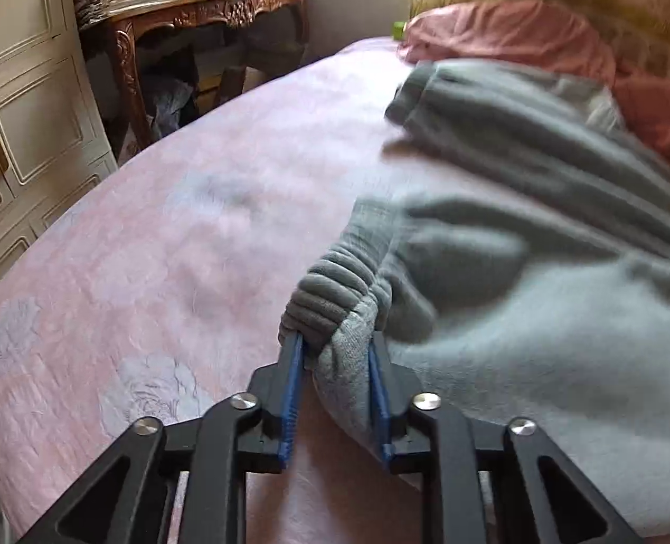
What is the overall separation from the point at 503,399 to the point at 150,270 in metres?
0.215

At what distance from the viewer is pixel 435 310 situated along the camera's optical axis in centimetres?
14.8

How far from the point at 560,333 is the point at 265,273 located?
169 mm

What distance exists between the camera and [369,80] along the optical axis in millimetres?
491

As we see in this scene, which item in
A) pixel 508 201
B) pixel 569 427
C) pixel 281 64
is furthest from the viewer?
pixel 281 64

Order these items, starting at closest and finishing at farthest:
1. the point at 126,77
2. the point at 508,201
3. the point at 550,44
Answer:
1. the point at 508,201
2. the point at 550,44
3. the point at 126,77

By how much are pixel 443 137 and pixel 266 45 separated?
36.64 inches

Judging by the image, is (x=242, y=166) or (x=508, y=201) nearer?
(x=508, y=201)

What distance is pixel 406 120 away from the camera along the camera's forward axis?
30.0 cm

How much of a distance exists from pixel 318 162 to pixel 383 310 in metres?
0.193

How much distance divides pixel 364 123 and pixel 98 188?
31.5 cm

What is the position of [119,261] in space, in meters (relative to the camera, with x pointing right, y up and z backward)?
(-0.157, 0.005, -0.198)

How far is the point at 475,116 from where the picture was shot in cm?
28.2

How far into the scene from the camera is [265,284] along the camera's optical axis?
18.6cm

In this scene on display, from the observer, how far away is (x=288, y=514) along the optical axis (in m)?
0.104

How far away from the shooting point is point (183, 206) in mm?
242

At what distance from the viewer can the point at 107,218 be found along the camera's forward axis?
0.236 m

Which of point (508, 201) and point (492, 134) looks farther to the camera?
point (492, 134)

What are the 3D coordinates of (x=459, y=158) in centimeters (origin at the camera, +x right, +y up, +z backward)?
(12.2, 11.0, -28.6)

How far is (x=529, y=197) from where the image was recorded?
25.6cm

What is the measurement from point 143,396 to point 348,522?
0.374 ft

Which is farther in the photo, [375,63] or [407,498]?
[375,63]

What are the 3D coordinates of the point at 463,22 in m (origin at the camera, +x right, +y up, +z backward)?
(0.316, 0.596, -0.561)
